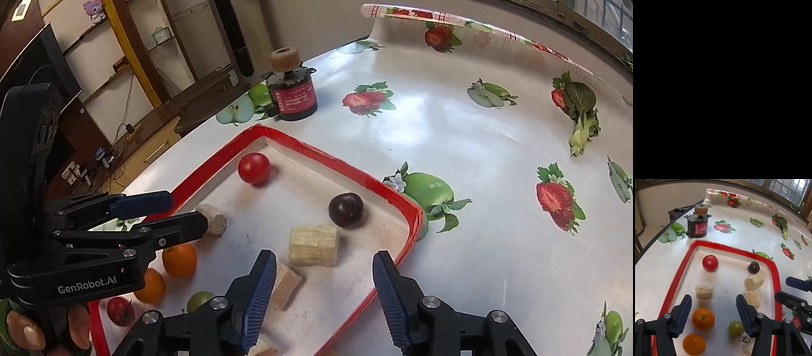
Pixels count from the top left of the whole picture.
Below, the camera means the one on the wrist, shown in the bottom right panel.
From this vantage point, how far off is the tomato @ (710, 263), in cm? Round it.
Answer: Around 19 cm.
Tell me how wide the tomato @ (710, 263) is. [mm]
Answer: Around 32 mm.
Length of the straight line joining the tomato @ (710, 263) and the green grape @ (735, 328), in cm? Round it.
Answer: Around 12 cm.
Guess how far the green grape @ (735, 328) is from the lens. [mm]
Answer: Around 130 mm.
